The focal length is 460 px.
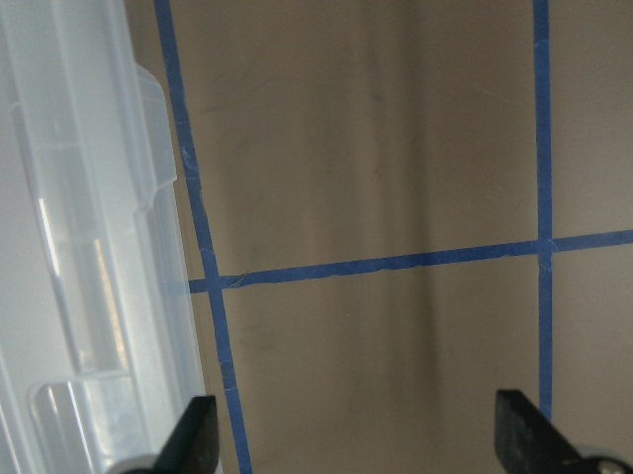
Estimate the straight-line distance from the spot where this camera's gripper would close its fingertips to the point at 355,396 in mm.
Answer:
200

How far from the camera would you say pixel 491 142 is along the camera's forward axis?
30.7 centimetres

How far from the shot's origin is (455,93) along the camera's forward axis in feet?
0.98

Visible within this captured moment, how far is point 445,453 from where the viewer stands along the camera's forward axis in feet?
1.18

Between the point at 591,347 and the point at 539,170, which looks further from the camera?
the point at 591,347

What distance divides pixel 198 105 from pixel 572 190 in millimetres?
260

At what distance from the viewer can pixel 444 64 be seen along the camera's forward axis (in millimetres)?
296

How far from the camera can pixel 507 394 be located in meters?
0.14

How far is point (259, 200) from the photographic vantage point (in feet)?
1.03

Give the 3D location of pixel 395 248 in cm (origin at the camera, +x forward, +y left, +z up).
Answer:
(32.3, -5.1, -1.0)

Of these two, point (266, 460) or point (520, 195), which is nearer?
point (520, 195)

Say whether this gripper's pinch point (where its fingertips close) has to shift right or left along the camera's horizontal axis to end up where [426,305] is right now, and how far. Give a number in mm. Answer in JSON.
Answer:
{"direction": "right", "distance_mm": 65}

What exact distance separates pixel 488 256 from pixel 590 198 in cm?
8.0

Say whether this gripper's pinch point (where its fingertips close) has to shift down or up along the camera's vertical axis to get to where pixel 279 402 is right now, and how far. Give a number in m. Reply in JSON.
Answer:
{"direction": "down", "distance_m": 0.069}

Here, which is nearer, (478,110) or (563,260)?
(478,110)

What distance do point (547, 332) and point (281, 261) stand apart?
20.3 centimetres

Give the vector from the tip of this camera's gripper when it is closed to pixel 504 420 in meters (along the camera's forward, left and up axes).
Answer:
(-0.022, -0.044, 0.004)

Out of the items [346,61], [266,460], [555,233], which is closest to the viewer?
[346,61]

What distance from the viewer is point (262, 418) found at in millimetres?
352

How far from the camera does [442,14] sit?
290 mm

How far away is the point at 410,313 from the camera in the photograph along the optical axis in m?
0.33

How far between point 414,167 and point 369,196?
1.43 inches

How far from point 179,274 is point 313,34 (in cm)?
18.6

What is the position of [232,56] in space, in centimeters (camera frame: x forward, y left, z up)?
(29.4, 5.8, 11.4)

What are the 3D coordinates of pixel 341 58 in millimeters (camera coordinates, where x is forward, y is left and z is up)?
(295, -12, 113)

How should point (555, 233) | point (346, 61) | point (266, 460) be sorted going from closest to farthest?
1. point (346, 61)
2. point (555, 233)
3. point (266, 460)

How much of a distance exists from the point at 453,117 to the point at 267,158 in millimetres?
127
